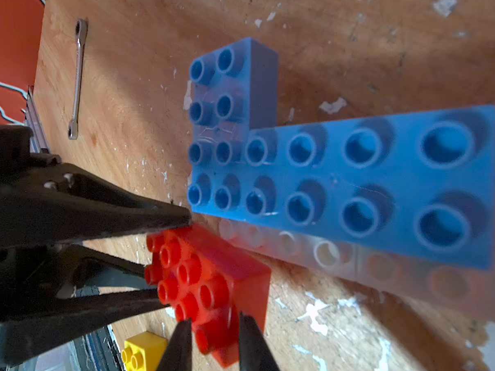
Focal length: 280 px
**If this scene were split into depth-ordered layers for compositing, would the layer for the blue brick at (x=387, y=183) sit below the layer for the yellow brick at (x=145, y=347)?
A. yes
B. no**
B

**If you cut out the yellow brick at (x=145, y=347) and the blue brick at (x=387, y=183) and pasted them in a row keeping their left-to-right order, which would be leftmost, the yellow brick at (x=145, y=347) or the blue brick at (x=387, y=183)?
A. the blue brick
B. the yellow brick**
B

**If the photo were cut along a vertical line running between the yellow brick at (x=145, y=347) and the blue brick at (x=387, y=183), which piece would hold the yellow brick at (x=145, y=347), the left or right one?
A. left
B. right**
A

